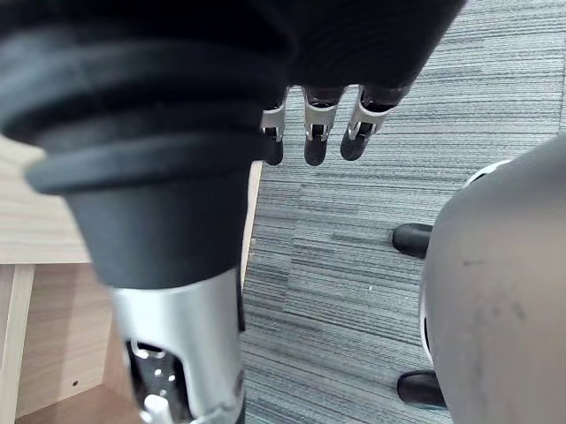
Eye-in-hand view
(1) Can you measure pixel (479, 397) to pixel (485, 109), in inches? Leave out the unit.
Solution: 23.5
(2) Can you measure pixel (141, 110) to pixel (57, 166), in inches? Leave out the unit.
Solution: 0.8
(3) Can you measure pixel (162, 391) to pixel (539, 248), in inches? Leave out the unit.
Solution: 6.1
(4) From where the camera sits, does pixel (66, 253) lie nearer than pixel (141, 110)?
Solution: no
(5) From this vantage point, how far off is pixel (162, 391), in inches? Leave out the unit.
Solution: 2.4
(6) In this picture, how far from the camera is pixel (479, 397), in inches? Leave out the unit.
Solution: 5.2
